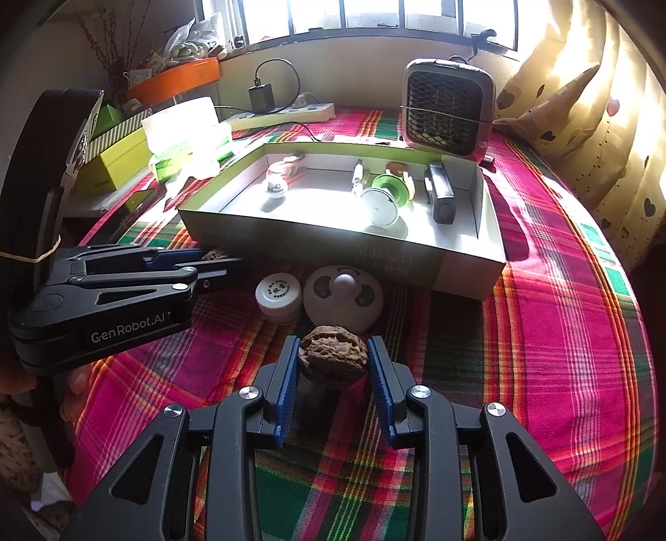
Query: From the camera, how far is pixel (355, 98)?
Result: 20.7 inches
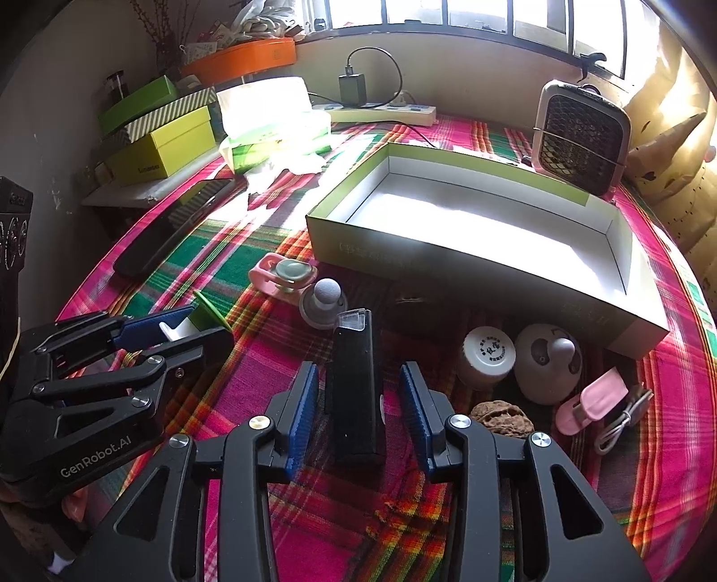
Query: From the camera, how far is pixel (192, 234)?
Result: 9.1 inches
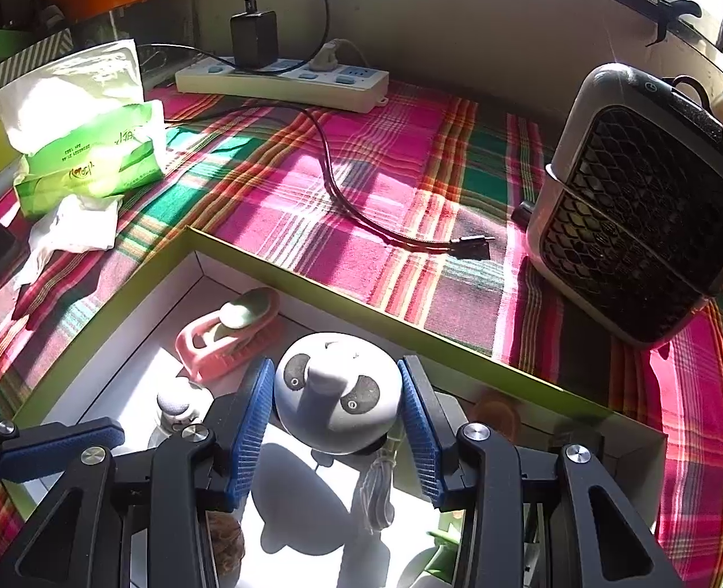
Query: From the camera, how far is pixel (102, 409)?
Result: 4.9 inches
